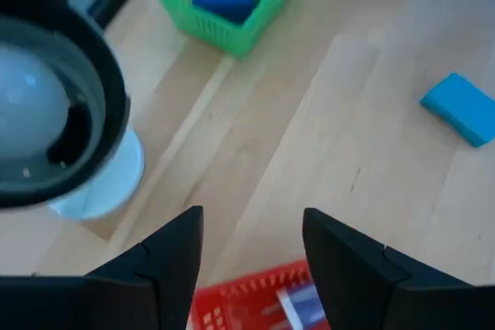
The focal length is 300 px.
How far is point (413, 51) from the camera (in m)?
0.292
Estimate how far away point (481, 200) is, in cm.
24.2
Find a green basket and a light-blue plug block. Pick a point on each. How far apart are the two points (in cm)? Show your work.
Green basket: at (233, 37), depth ≈ 27.4 cm
Light-blue plug block: at (455, 100), depth ≈ 25.5 cm
Offset across the image ≈ 20.2 cm
Depth offset = 27.4 - 25.5 = 1.9 cm
Distance = sqrt(offset across the image^2 + depth offset^2) = sqrt(20.2^2 + 1.9^2) = 20.3 cm
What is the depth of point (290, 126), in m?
0.281
